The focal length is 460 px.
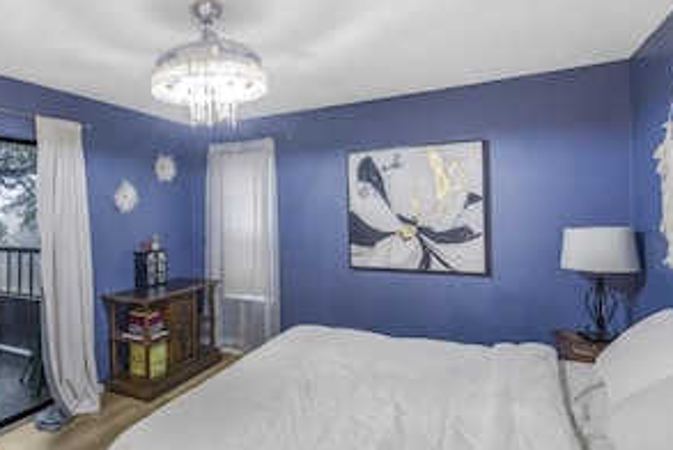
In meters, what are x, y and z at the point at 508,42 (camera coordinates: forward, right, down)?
(2.92, 0.88, -1.05)

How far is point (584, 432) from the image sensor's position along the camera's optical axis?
207 cm

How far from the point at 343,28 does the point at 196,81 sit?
94 cm

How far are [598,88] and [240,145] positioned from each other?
270 centimetres

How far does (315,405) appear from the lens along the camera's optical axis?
2.11 m

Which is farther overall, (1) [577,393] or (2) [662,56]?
(2) [662,56]

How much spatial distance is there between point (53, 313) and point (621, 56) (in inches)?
161

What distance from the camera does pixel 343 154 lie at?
4.09m

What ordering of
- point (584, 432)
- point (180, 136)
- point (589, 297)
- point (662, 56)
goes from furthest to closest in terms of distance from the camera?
1. point (180, 136)
2. point (589, 297)
3. point (662, 56)
4. point (584, 432)

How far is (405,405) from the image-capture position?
85.9 inches

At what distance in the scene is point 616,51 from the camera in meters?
3.31

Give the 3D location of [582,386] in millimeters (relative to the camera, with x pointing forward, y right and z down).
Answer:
(2489, 1021, 724)

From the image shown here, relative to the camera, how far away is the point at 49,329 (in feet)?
9.42

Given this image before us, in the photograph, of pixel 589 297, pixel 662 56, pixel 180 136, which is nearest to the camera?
pixel 662 56

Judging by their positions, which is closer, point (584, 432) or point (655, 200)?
point (584, 432)

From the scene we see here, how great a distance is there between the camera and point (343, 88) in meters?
3.56

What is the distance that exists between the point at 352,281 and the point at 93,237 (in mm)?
2188

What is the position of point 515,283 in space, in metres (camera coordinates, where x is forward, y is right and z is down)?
(3.78, 1.15, 0.40)

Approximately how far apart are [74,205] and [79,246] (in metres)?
0.31

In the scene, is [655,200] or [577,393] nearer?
[577,393]

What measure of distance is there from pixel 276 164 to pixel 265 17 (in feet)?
7.22

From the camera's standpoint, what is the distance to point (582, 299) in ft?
12.1

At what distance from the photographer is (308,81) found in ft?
10.8
